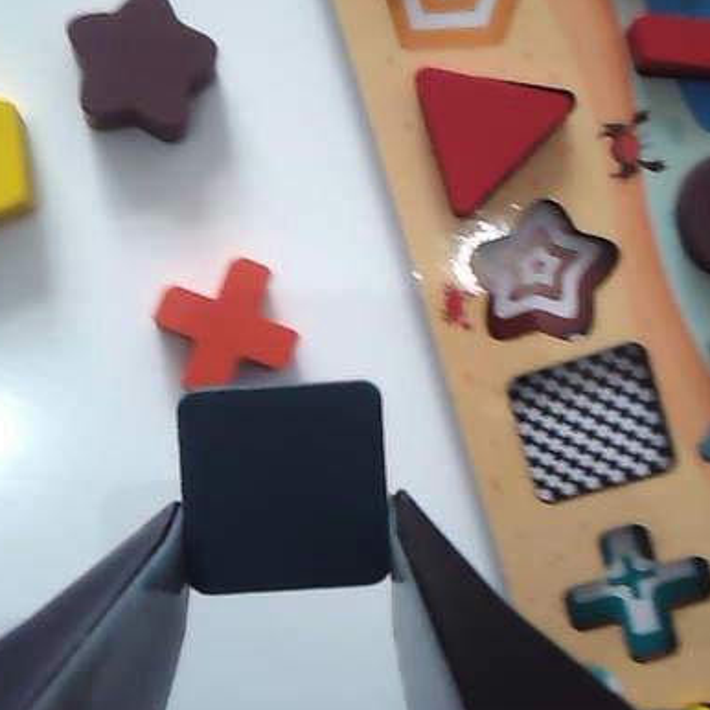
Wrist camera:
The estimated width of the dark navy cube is 28 millimetres.
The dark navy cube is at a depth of 114 millimetres.
